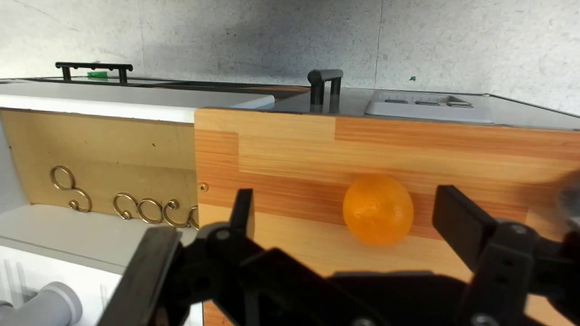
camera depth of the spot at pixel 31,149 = 16.6 inches
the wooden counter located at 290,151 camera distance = 9.2 inches
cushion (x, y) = no cushion in this image
